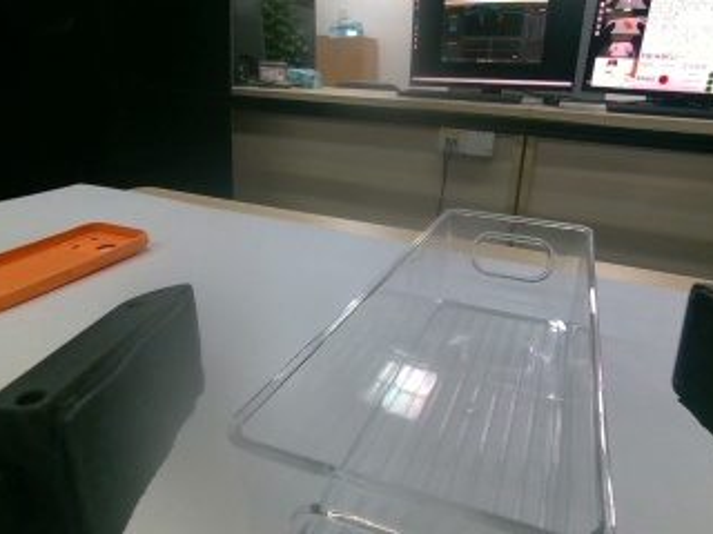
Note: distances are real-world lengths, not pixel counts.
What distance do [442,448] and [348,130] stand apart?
1.490 m

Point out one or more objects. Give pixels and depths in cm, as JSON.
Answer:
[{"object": "orange case", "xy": [36, 268], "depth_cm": 41.4}, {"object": "tray", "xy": [457, 379], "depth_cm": 27.8}]

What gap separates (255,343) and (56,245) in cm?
25.8

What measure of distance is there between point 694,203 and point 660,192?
0.093 meters

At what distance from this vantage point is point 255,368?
0.290 meters

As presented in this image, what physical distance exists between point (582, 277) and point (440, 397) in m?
0.109

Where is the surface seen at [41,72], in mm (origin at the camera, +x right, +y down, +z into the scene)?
(-858, -533, 1382)

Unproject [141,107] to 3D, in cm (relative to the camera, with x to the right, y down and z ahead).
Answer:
(-64.0, -47.7, 149.3)

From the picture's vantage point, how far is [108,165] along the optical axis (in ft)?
5.122

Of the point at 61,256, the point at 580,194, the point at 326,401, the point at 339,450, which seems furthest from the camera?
the point at 580,194

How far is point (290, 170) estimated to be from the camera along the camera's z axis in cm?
176.1

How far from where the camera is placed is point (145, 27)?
4.602ft

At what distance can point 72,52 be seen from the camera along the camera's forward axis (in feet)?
4.691

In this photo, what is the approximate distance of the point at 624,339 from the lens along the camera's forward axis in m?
0.319

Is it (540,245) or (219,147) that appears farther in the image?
(219,147)

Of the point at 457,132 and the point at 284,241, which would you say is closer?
the point at 284,241

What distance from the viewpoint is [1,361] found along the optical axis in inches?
11.63

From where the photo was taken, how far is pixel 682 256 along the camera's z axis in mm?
1349
